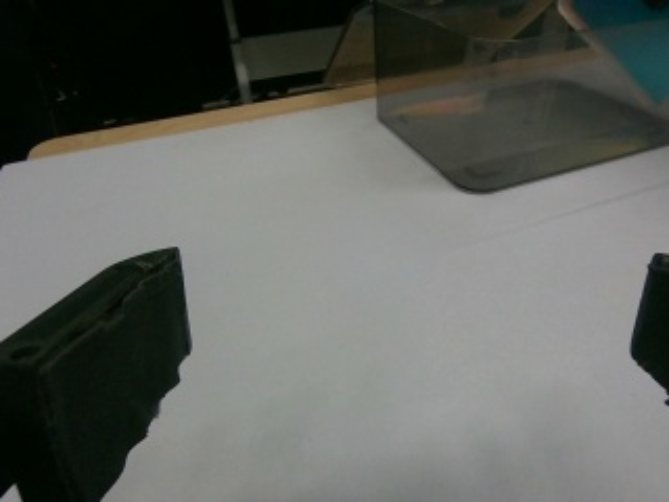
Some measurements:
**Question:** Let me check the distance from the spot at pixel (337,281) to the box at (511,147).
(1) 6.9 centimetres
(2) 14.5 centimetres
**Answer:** (2) 14.5 centimetres

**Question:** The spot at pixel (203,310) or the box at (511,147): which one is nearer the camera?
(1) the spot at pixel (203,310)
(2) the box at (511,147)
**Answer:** (1) the spot at pixel (203,310)

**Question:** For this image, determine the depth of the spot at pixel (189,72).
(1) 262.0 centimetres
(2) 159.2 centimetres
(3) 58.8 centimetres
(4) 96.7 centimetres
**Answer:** (2) 159.2 centimetres

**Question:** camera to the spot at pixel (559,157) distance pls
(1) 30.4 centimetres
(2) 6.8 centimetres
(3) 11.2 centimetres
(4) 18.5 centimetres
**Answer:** (1) 30.4 centimetres

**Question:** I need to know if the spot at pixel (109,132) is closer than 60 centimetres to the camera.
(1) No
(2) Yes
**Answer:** (2) Yes

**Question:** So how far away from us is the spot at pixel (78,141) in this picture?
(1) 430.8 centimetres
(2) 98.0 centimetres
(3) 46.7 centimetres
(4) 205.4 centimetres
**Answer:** (3) 46.7 centimetres

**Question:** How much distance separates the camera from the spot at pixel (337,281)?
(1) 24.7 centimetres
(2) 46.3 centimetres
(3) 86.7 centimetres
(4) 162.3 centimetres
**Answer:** (1) 24.7 centimetres

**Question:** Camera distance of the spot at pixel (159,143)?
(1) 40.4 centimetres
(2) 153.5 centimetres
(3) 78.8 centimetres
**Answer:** (1) 40.4 centimetres

